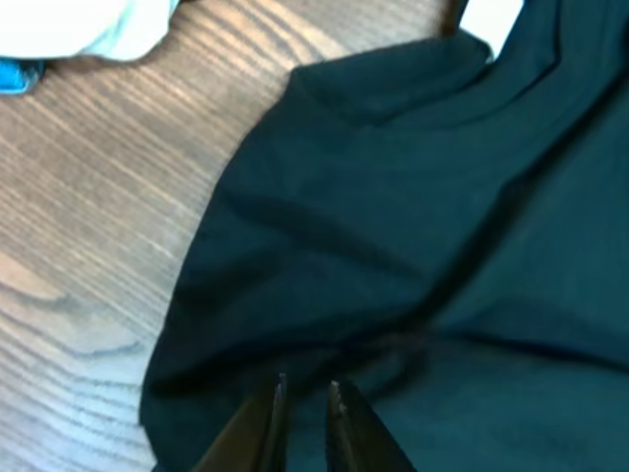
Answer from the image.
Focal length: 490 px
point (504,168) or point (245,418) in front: point (245,418)
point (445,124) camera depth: 0.204 m
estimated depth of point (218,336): 0.214 m
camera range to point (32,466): 0.226 m
